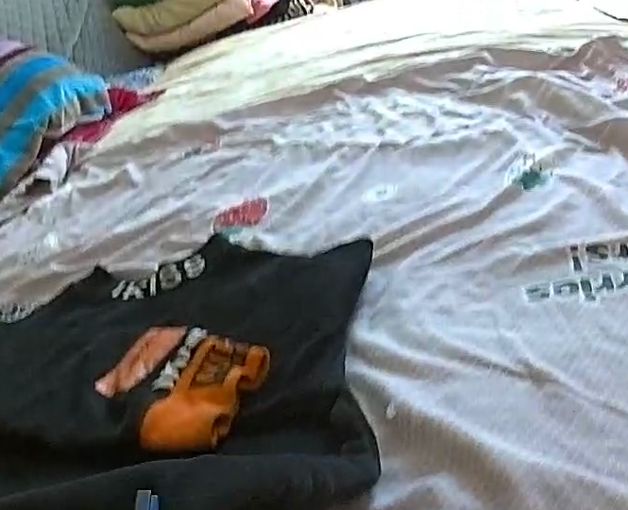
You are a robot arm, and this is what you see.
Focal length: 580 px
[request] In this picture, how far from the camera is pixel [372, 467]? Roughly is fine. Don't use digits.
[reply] ten inches
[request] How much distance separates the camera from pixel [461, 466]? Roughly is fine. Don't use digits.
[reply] nine inches
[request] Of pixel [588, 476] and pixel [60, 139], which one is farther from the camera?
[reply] pixel [60, 139]
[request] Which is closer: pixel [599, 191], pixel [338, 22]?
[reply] pixel [599, 191]
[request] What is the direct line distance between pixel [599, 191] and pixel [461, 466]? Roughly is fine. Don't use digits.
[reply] twelve inches
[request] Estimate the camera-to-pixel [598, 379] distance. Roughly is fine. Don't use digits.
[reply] eleven inches
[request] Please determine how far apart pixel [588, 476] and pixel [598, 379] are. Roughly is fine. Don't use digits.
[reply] three inches
